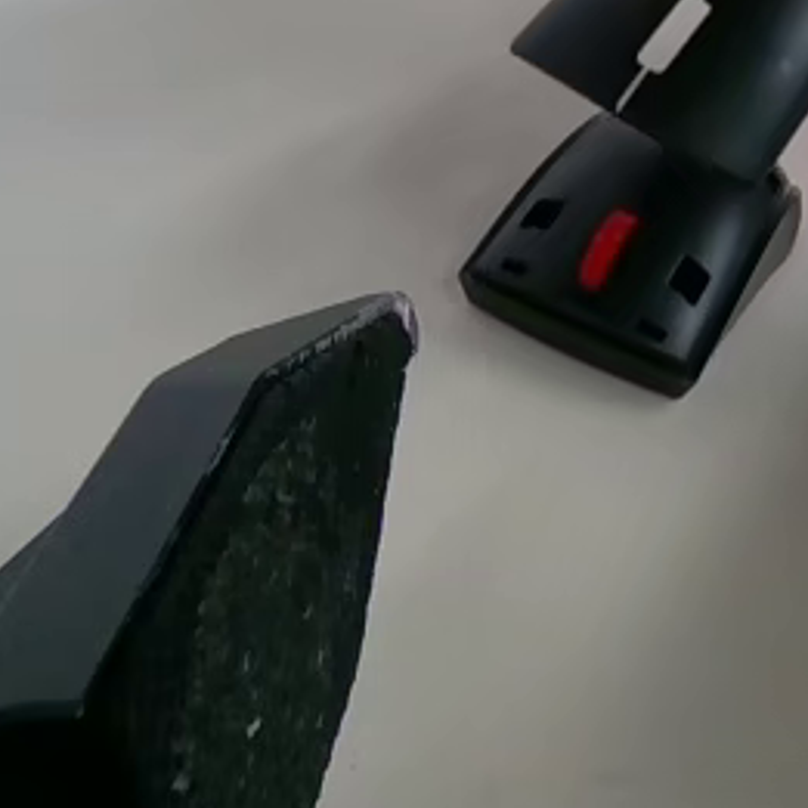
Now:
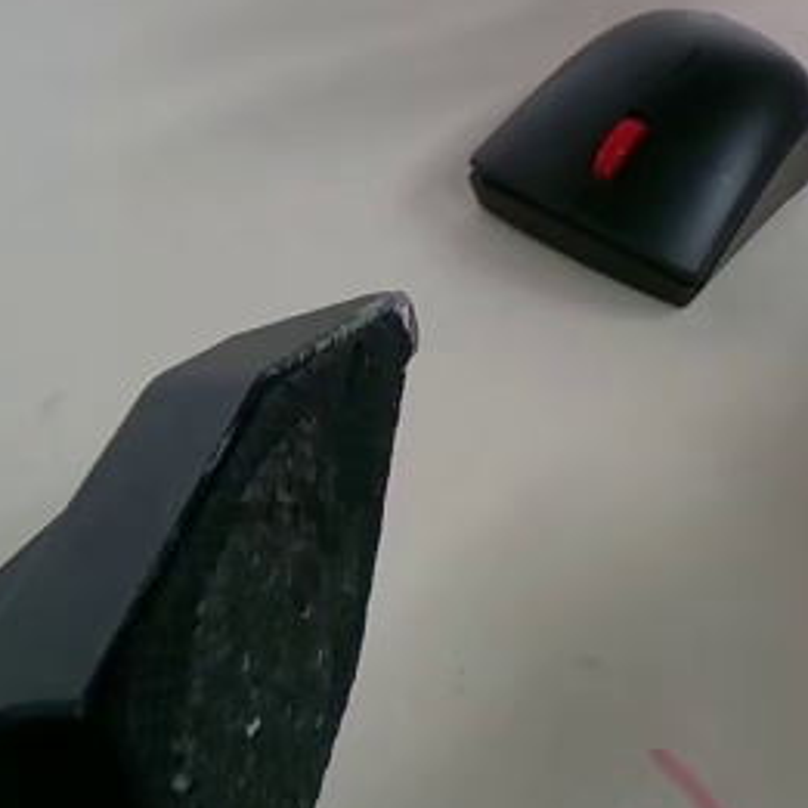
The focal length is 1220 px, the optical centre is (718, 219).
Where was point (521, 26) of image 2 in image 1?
[496, 99]
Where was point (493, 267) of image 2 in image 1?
[485, 366]
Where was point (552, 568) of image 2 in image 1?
[566, 691]
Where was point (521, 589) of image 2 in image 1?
[536, 717]
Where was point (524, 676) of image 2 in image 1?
out of view
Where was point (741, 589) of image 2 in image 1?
[754, 700]
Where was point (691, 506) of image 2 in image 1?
[699, 612]
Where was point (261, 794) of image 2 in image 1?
on the gripper
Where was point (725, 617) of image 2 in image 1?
[741, 731]
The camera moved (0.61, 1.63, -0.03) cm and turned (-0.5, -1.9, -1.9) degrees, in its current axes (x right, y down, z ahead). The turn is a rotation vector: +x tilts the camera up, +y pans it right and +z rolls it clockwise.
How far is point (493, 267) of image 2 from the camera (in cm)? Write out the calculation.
Match in image 1: (485, 366)
Lens distortion: small
Corrected for the turn = (485, 366) rotated by (0.5, 1.9, 1.9) degrees = (522, 347)
Parallax in y = 347 - 267 = 80 px
Pixels from centre = 347 - 219 = 128 px
Depth = (focal length * move down - pixels from centre * move ahead) / parallax = (1220 * 1.63 - 128 * (-0.03)) / 80 = (1988.6 - (-3.84)) / 80 = 1992.44 / 80 = 24.9 cm
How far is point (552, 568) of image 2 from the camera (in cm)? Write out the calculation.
Match in image 1: (566, 691)
Lens distortion: small
Corrected for the turn = (566, 691) rotated by (0.5, 1.9, 1.9) degrees = (592, 672)
Parallax in y = 672 - 568 = 104 px
Pixels from centre = 672 - 219 = 453 px
Depth = (focal length * move down - pixels from centre * move ahead) / parallax = (1220 * 1.63 - 453 * (-0.03)) / 104 = (1988.6 - (-13.59)) / 104 = 2002.19 / 104 = 19.3 cm
